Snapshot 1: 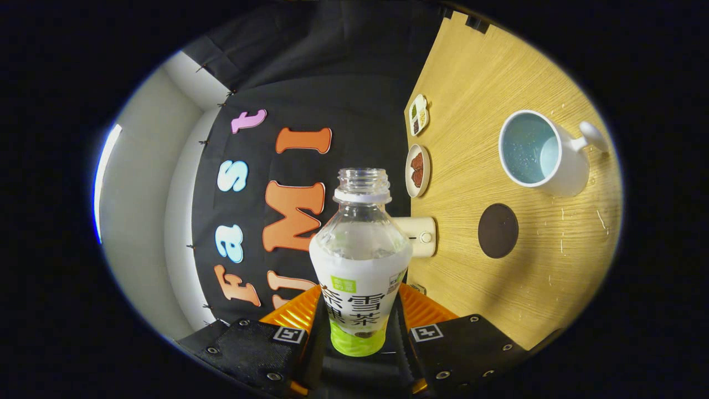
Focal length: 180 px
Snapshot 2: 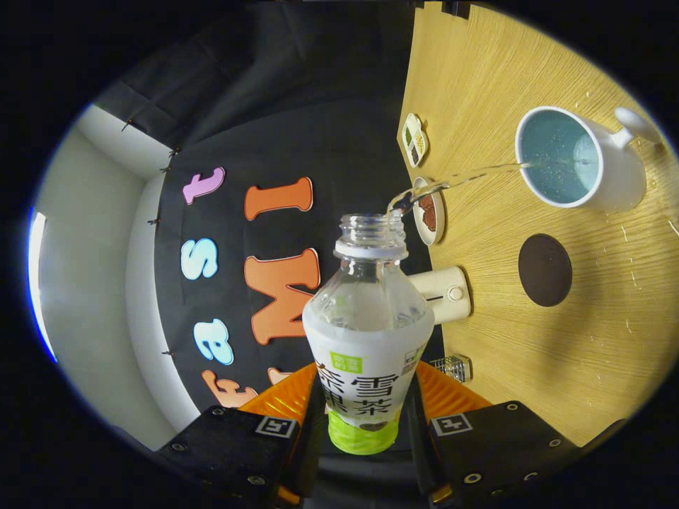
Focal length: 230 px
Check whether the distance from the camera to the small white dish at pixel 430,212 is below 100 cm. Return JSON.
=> {"value": true}
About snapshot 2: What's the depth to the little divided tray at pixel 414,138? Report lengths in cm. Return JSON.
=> {"value_cm": 55.6}
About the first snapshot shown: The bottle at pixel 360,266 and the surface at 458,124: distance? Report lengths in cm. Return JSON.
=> {"value_cm": 43.2}
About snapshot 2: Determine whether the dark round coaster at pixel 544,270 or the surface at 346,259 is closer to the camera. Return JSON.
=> {"value": "surface at 346,259"}
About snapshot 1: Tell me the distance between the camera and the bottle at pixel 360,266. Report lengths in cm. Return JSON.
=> {"value_cm": 8.2}
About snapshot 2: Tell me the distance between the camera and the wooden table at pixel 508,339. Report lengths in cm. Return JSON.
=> {"value_cm": 28.2}
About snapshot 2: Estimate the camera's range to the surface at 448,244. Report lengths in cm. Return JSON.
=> {"value_cm": 52.0}
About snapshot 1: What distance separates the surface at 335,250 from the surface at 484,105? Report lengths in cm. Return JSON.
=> {"value_cm": 37.8}
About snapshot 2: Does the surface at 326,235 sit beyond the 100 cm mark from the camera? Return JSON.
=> {"value": false}
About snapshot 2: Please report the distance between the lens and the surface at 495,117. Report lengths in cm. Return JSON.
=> {"value_cm": 21.2}
